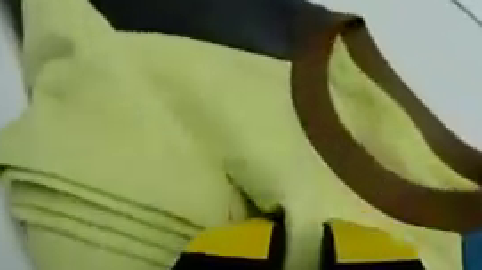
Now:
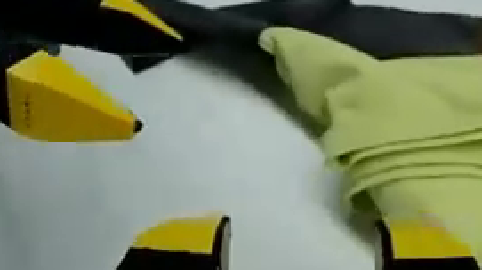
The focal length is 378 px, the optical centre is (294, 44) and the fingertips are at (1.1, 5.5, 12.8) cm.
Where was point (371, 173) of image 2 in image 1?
[27, 204]
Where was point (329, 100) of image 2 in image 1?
[36, 79]
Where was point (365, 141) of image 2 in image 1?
[27, 159]
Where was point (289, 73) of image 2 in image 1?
[24, 28]
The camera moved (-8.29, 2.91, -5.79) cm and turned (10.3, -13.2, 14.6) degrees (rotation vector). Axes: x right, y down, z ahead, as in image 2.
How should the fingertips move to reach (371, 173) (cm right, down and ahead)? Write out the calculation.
Same point in image 1: (27, 204)
Lens distortion: too large to triangulate
Estimated depth ≈ 15.8 cm
Right of the camera ≈ 3.4 cm
Down from the camera ≈ 5.7 cm
Offset = (right, down, depth) − fingertips = (3.4, 5.7, 15.8) − (1.1, 5.5, 12.8) = (2.3, 0.2, 3.0) cm
Between the fingers? no
